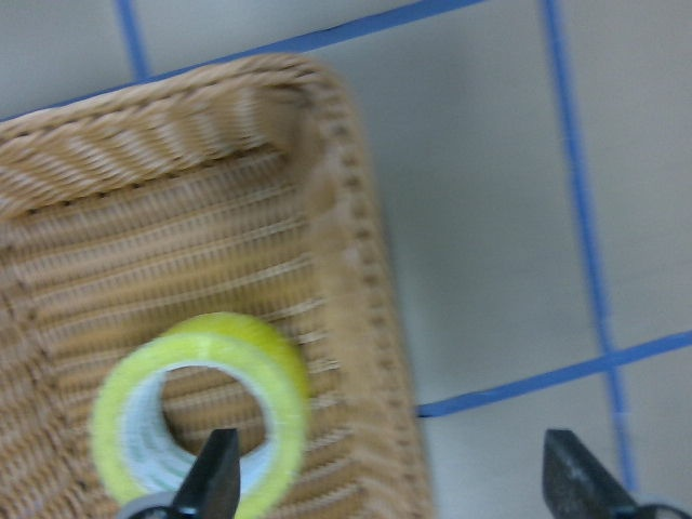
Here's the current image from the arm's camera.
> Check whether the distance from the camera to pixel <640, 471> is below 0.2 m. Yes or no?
no
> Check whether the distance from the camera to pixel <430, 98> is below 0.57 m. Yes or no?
yes
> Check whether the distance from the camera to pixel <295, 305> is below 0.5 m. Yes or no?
yes
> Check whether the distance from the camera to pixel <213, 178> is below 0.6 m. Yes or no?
yes
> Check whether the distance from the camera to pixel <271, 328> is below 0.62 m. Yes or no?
yes
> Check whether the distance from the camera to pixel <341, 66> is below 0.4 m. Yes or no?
yes
